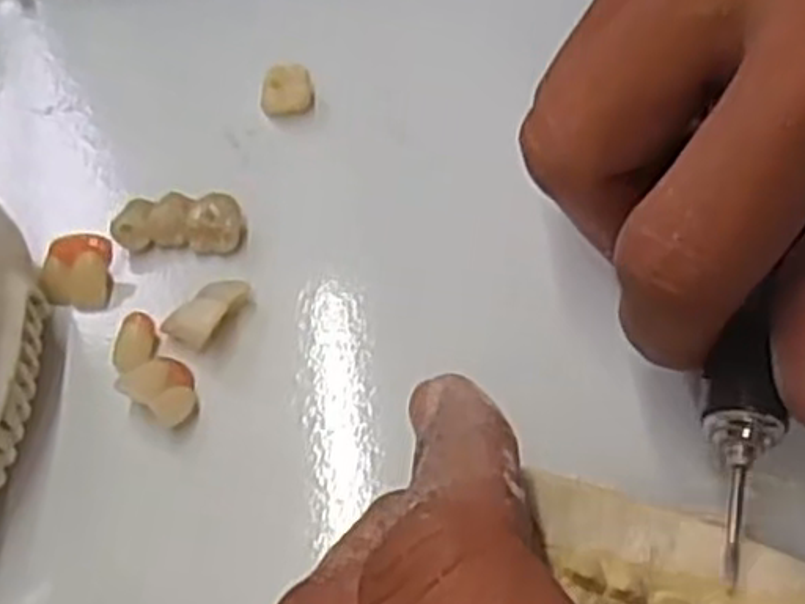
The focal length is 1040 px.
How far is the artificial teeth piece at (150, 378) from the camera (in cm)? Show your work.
Edge pixels: (118, 325), (191, 422)
Real size ≈ 2.4 cm
Apparent size = √((191 − 118)² + (422 − 325)²) = 121 px
Depth = focal length × real size ÷ apparent size = 1040 × 2.4 ÷ 121 = 20.6 cm
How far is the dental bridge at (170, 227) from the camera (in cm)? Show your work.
Edge pixels: (110, 226), (247, 226)
Real size ≈ 3.0 cm
Apparent size = 247 − 110 = 137 px
Depth = focal length × real size ÷ apparent size = 1040 × 3.0 ÷ 137 = 22.8 cm
